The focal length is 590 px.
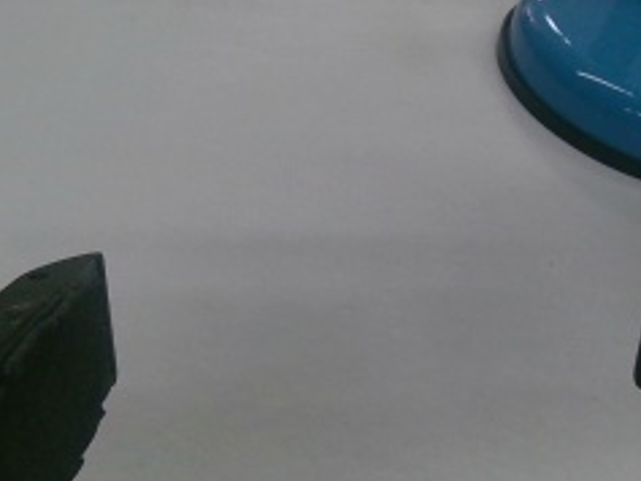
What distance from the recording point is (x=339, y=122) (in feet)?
0.75

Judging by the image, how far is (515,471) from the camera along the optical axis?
148 millimetres

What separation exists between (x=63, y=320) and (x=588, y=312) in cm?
16.1

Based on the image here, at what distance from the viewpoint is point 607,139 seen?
227 millimetres

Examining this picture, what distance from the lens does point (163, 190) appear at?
7.76 inches

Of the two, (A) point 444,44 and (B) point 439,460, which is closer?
(B) point 439,460

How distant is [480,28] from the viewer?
0.936 feet

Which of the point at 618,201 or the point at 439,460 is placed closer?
the point at 439,460

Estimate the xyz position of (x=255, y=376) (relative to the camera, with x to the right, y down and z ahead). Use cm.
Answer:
(-1.8, 3.7, 15.8)

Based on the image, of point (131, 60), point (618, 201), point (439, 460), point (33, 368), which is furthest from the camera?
point (131, 60)

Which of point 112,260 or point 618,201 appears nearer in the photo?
point 112,260

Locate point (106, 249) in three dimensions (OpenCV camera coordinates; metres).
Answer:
(-0.066, 0.003, 0.179)

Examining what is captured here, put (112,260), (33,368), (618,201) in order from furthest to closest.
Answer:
(618,201) > (112,260) > (33,368)

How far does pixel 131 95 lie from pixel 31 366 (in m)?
0.18

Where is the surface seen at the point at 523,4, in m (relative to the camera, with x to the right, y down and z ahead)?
(0.088, -0.103, 0.262)

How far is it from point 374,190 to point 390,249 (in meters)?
0.03

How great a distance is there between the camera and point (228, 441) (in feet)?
0.48

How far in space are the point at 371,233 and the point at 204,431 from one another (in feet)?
0.28

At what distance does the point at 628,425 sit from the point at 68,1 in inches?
10.68

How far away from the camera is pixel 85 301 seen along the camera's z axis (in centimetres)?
8.2

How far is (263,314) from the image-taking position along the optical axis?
0.560 ft

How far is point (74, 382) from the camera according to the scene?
0.258 ft

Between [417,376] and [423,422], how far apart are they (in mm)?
14
